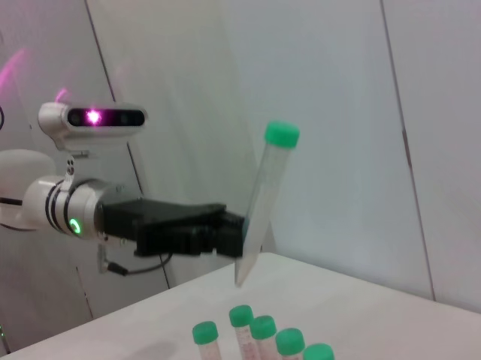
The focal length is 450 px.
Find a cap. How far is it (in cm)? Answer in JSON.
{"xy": [289, 339], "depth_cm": 32.8}
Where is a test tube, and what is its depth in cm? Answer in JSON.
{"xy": [204, 331], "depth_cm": 37.7}
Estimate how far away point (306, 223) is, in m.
0.825
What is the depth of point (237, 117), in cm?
111.3
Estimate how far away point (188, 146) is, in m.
1.381
